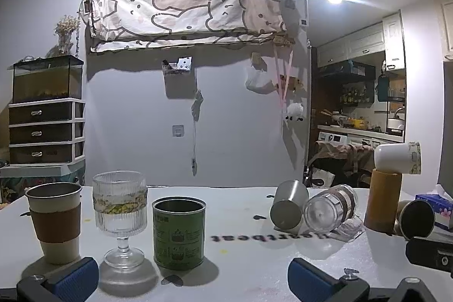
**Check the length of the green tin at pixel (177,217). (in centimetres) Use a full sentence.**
Based on the photo, the length of the green tin at pixel (177,217) is estimated at 10.1 cm.

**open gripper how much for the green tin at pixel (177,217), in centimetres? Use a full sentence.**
The width of the green tin at pixel (177,217) is 6.5 cm.

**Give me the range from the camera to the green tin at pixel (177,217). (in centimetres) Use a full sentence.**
The green tin at pixel (177,217) is at a depth of 34.9 cm.

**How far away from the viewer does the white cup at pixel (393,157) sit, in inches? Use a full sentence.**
The white cup at pixel (393,157) lies at roughly 17.3 in from the camera.

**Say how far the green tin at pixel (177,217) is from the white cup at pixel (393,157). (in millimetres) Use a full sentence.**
Between the green tin at pixel (177,217) and the white cup at pixel (393,157), the distance is 416 mm.

